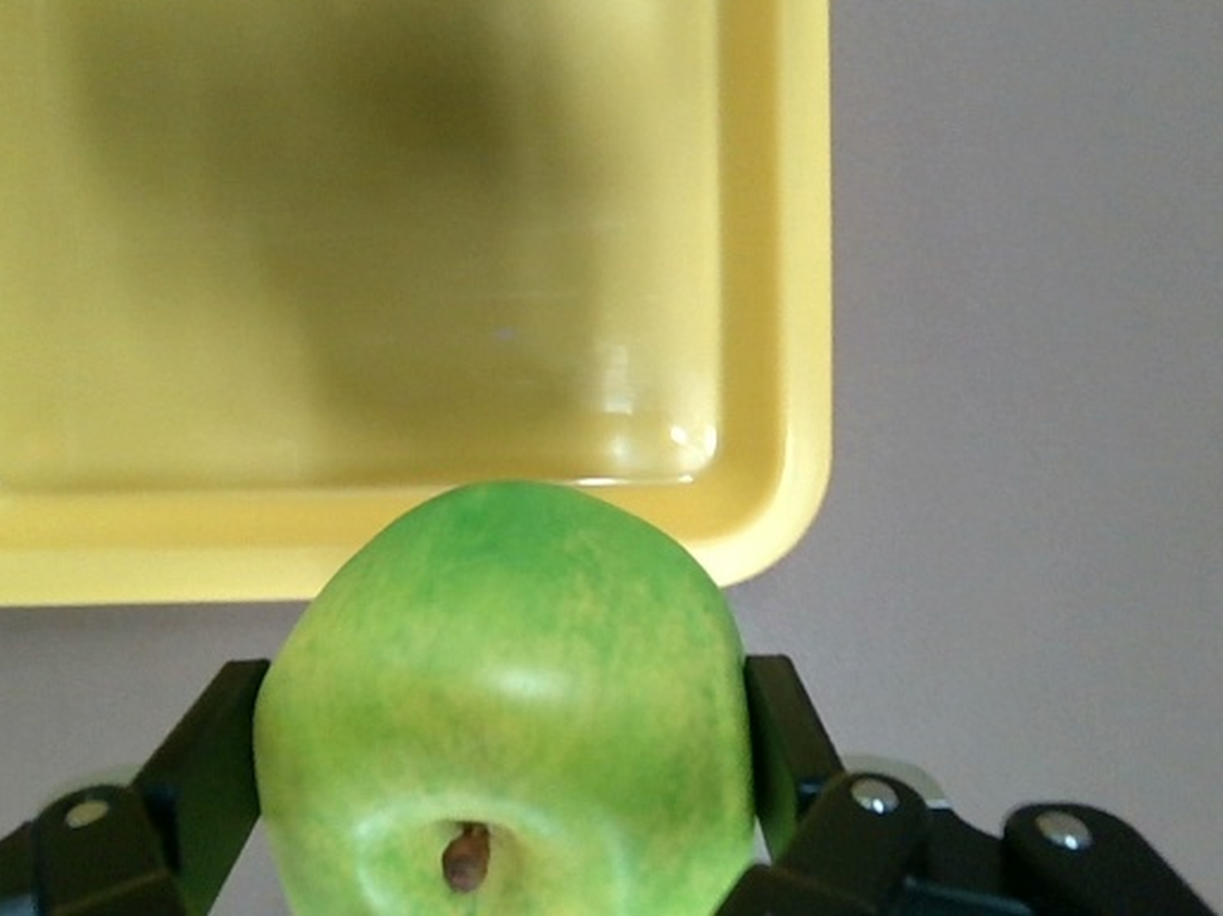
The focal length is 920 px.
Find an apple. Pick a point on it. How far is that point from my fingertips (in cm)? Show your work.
Where the fingertips would meet: at (509, 684), depth ≈ 16.4 cm
Apple: at (503, 726), depth ≈ 11.9 cm
Forward = object depth - fingertip depth = 11.9 - 16.4 = -4.5 cm
Right of the fingertips ≈ 0.2 cm
Down from the fingertips ≈ -1.1 cm
Straight-line distance = sqrt(forward^2 + right^2 + down^2) = sqrt((-4.5)^2 + 0.2^2 + (-1.1)^2) = 4.6 cm
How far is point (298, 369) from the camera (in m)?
0.26
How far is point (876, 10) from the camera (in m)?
0.27
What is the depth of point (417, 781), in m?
0.12
